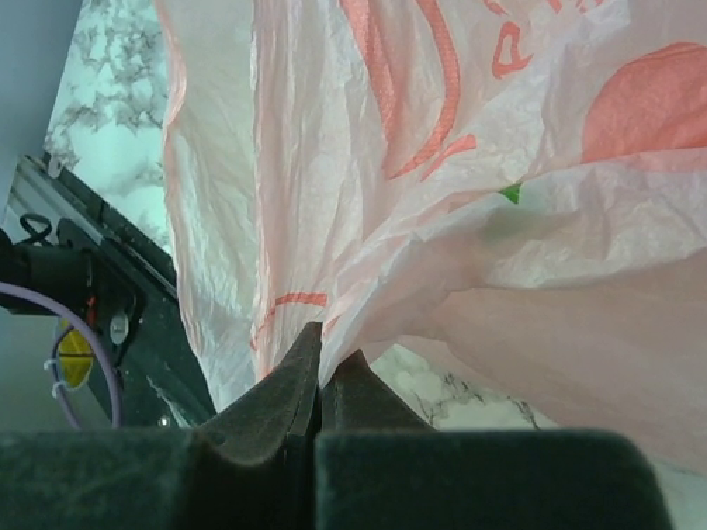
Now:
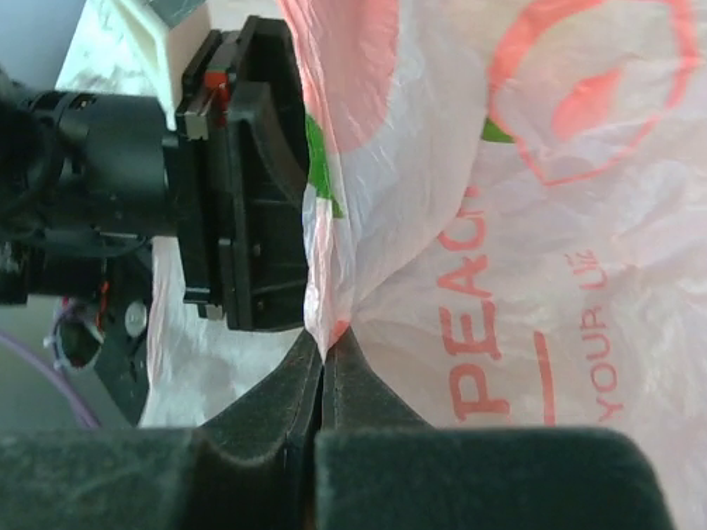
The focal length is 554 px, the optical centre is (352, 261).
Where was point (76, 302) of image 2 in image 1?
[69, 321]
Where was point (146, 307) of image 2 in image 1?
[128, 314]
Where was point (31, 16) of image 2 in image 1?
[23, 61]
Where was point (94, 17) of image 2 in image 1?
[78, 53]
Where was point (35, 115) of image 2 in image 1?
moved
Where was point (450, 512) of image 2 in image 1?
on the gripper
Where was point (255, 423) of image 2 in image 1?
on the gripper
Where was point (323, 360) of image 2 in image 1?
on the gripper
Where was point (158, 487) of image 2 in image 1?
on the gripper
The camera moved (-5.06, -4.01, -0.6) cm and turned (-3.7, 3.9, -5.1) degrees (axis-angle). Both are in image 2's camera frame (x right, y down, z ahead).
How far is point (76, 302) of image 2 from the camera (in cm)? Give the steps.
In image 1: (69, 321)
Lens distortion: small
Without the rotation = (69, 321) rotated by (3.7, -3.9, 5.1) degrees = (18, 259)
Parallax in x = 18 - 76 = -58 px
Pixels from centre = 18 - 352 = -334 px
Depth = (focal length * move right - pixels from centre * move ahead) / parallax = (554 * (-5.06) - (-334) * (-0.6)) / (-58) = (-2803.24 - 200.4) / (-58) = -3003.64 / (-58) = 51.8 cm
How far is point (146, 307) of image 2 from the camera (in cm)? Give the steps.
In image 1: (128, 314)
Lens distortion: small
Without the rotation = (128, 314) rotated by (3.7, -3.9, 5.1) degrees = (81, 257)
Parallax in x = 81 - 146 = -65 px
Pixels from centre = 81 - 352 = -271 px
Depth = (focal length * move right - pixels from centre * move ahead) / parallax = (554 * (-5.06) - (-271) * (-0.6)) / (-65) = (-2803.24 - 162.6) / (-65) = -2965.84 / (-65) = 45.6 cm
